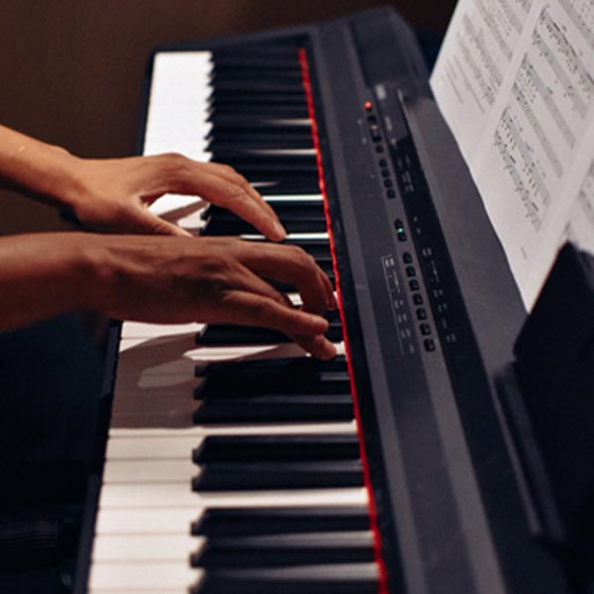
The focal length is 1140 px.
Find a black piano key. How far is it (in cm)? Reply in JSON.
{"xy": [293, 579], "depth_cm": 57.8}
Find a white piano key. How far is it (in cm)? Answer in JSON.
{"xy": [220, 499], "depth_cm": 60.6}
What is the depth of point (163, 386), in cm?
65.8
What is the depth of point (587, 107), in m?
0.63
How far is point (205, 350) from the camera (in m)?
0.68
